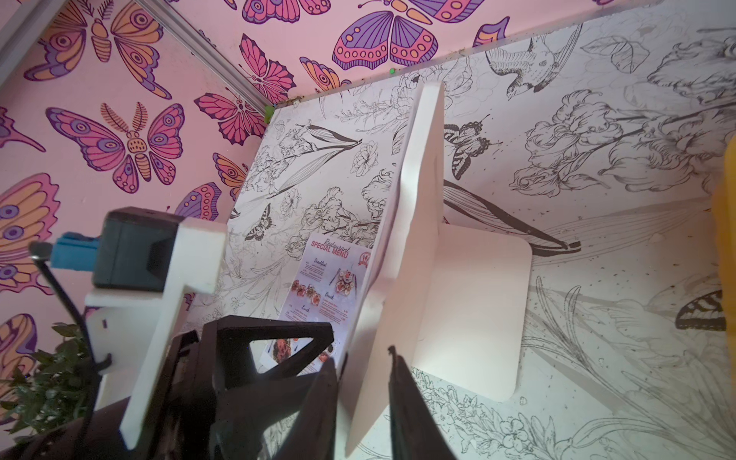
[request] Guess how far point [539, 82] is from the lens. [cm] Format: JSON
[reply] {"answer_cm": 32.7}
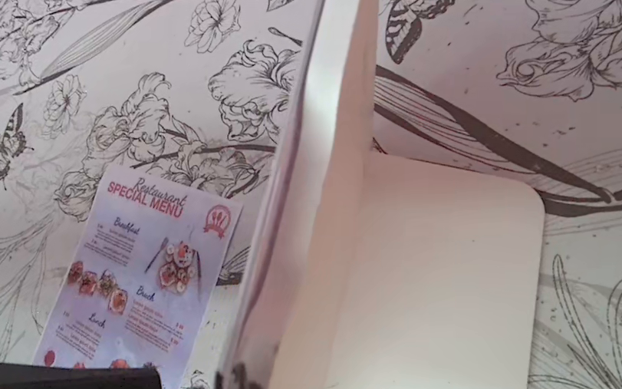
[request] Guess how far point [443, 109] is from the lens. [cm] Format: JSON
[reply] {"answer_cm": 33.7}
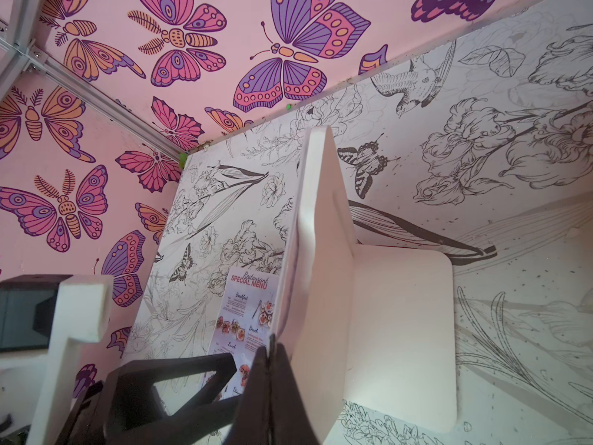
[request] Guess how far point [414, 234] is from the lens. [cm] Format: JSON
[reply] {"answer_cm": 30.0}
